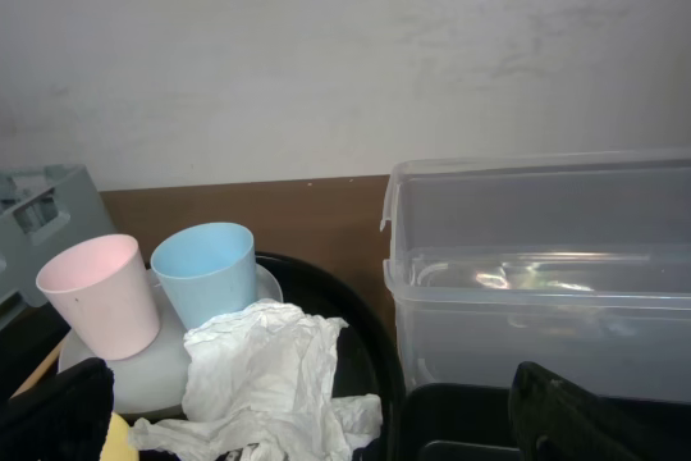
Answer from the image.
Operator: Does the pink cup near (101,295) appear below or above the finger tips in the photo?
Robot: The pink cup near (101,295) appears above the finger tips in the photo.
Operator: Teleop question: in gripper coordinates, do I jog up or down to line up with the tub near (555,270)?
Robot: In gripper coordinates, the vertical direction toward the tub near (555,270) is down.
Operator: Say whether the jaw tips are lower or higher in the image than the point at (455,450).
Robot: The jaw tips are higher in the image.
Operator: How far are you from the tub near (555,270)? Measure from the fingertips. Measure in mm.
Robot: The fingertips are 348 mm from the tub near (555,270).
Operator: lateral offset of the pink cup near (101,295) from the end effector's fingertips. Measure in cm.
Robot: It's 15.0 cm to the left.
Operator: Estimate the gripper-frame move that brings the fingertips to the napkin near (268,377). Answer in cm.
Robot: In the end effector's own frame, reaching the napkin near (268,377) takes a move of 2.4 cm to the left, 10.6 cm down and 11.0 cm forward.
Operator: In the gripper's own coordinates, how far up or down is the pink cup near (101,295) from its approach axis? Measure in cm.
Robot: The up/down move of the end effector in its own frame that lines it up with the pink cup near (101,295) is 9.6 cm down.
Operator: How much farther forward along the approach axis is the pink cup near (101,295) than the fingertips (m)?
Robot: Roughly 0.179 m ahead of the tips.
